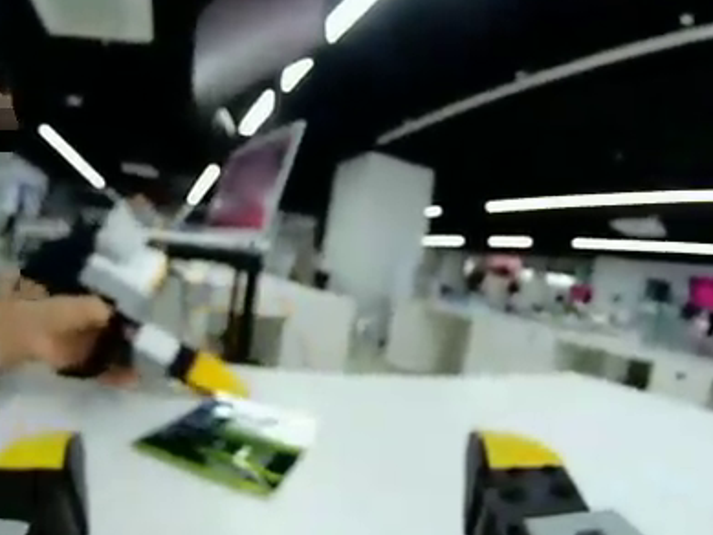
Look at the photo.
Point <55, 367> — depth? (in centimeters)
I'd say 26.9 cm.
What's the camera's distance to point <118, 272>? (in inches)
12.0 in, roughly.
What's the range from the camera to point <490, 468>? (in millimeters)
It's about 90 mm away.
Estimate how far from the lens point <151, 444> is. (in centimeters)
Point <151, 444> sits about 25.1 cm away.
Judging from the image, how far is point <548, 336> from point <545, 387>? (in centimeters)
That's roughly 198.7 cm.
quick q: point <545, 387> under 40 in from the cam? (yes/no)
yes
